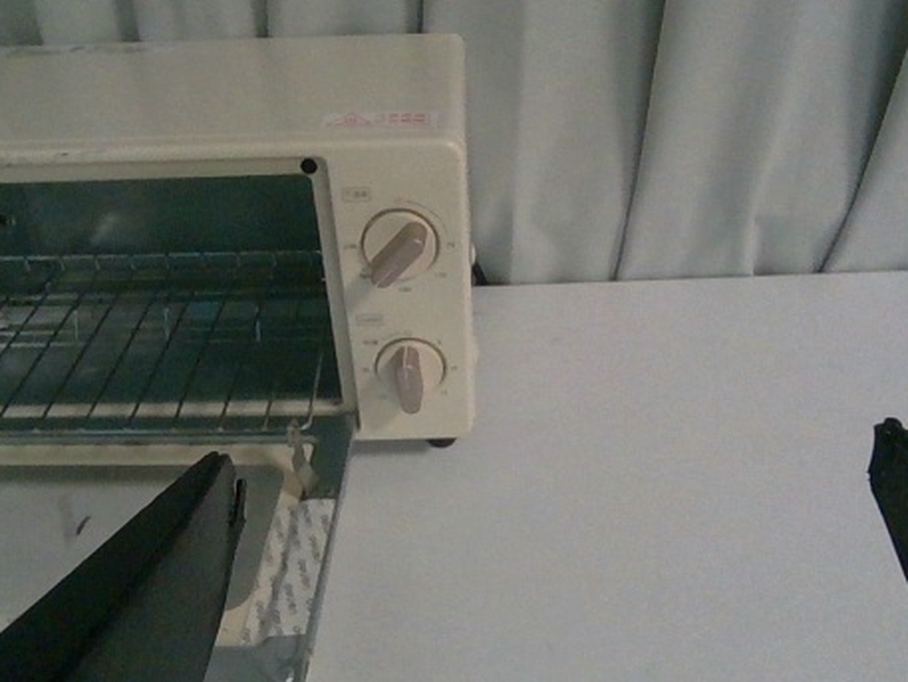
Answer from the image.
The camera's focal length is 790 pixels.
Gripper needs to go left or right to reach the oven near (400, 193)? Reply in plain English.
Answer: I'd say left.
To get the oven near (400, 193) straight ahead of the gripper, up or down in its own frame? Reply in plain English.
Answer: The gripper should go down.
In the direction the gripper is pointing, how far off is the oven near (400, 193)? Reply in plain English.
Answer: 260 millimetres from the fingertips.
